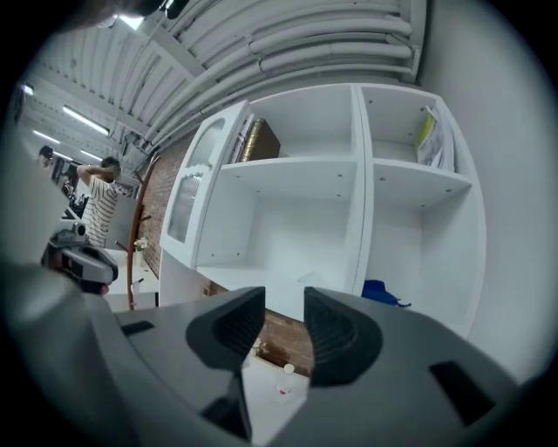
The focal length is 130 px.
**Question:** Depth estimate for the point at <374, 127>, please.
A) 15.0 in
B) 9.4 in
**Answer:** A)

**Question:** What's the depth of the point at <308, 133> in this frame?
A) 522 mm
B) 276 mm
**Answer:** A)

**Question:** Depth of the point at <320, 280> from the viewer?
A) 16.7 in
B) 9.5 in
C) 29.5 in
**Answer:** A)

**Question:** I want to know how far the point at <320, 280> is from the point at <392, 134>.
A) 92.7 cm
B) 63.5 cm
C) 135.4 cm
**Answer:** B)

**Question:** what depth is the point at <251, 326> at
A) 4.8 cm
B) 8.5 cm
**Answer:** B)

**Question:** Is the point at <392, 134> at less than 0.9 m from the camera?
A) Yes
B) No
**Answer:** A)

